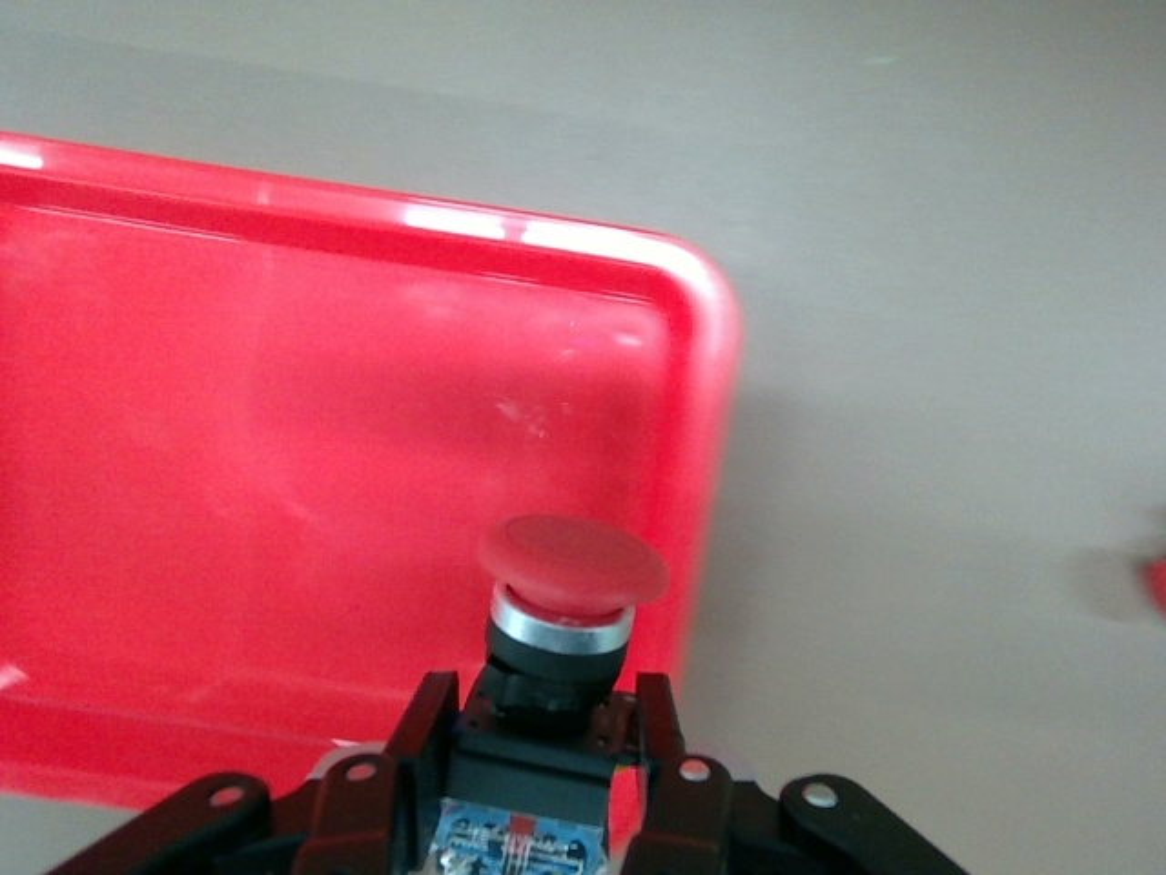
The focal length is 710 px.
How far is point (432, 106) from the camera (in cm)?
27.1
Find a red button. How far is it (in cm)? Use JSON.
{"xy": [572, 562], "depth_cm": 13.7}
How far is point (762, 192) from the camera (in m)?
0.276
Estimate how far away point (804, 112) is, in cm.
27.1
